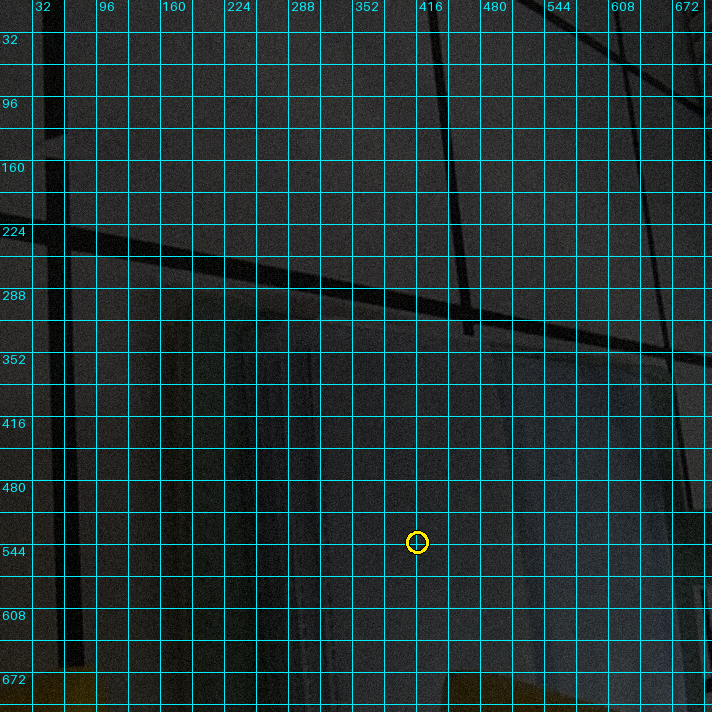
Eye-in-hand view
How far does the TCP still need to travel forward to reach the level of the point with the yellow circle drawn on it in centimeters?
4

